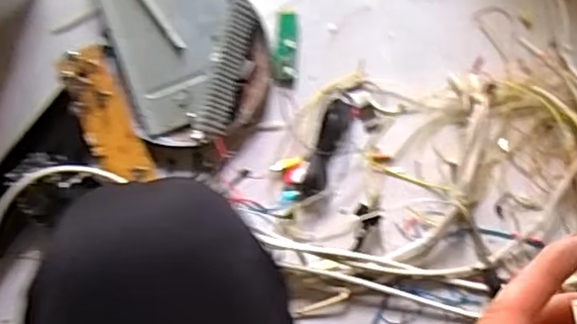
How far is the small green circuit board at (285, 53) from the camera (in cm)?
77.7
